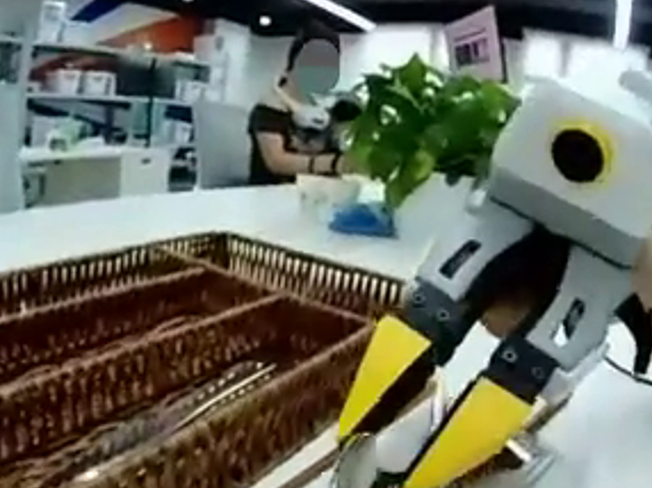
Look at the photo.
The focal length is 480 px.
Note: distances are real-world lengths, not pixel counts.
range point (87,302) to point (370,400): 23.8 cm.
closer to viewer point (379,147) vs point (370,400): Point (370,400).
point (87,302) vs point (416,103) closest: Point (87,302).
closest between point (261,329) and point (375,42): Point (261,329).
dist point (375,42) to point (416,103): 501.9 cm.
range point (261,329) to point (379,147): 47.2 cm.
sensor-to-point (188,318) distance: 38.1 cm.
